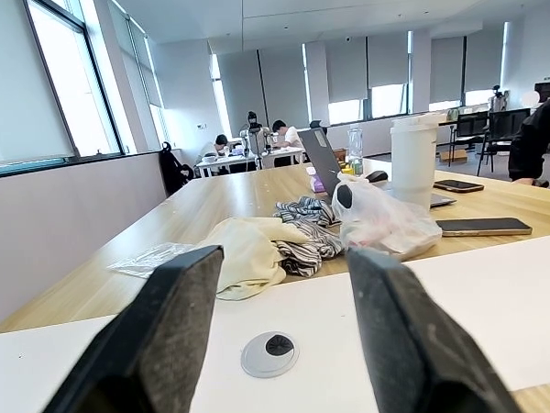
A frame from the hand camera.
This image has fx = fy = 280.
- camera range to the spot at x=110, y=245: 642 millimeters.
- depth order the spot at x=284, y=229 vs the spot at x=448, y=205 - farther: The spot at x=448, y=205.
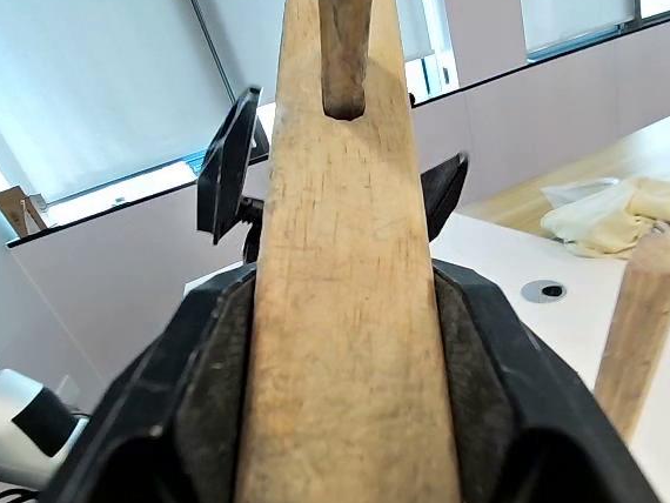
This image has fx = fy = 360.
- camera range to the spot at x=288, y=456: 64 millimeters.
- depth order the spot at x=38, y=426 vs the spot at x=276, y=380 - farther: The spot at x=38, y=426.
